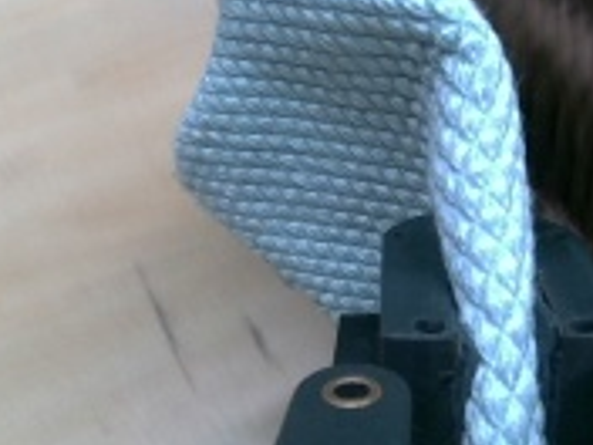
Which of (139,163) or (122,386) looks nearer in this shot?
(122,386)

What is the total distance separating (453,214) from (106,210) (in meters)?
0.163

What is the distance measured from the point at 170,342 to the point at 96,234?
4.4cm

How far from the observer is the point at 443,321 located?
0.080 m

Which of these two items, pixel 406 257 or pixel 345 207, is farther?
pixel 345 207

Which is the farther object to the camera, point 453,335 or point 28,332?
point 28,332

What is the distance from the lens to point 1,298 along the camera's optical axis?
0.711ft

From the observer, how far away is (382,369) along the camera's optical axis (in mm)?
75

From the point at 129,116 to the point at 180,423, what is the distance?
10.8cm

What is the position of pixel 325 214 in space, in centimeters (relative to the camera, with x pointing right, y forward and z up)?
(0.5, 13.0, 0.1)

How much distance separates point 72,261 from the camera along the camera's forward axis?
0.222 metres

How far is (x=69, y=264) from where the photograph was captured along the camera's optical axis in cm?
22.2

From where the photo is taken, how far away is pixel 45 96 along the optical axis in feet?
0.850

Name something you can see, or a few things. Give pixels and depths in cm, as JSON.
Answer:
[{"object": "cloth", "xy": [358, 85], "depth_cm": 10.5}]

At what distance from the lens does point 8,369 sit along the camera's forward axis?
205 mm

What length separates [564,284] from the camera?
8.4 cm

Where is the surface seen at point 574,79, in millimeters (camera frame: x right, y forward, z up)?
(48, 121, 25)

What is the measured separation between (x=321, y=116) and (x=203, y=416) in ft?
0.349
